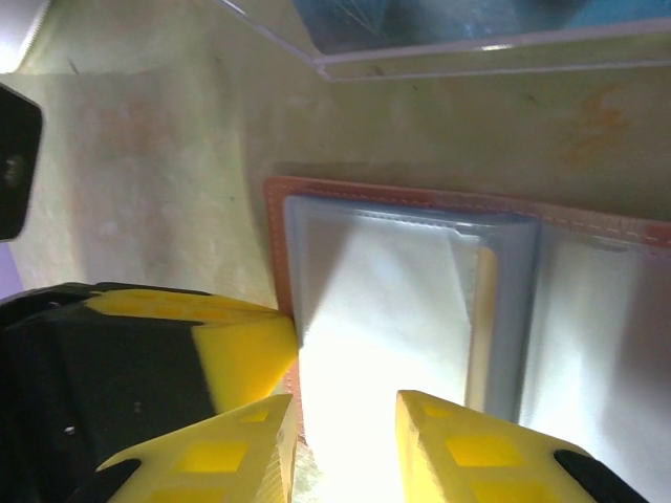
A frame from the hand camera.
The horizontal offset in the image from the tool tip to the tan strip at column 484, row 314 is 1 in to the right.
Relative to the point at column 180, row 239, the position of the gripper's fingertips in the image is lower.
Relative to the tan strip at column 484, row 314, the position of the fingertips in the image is lower.
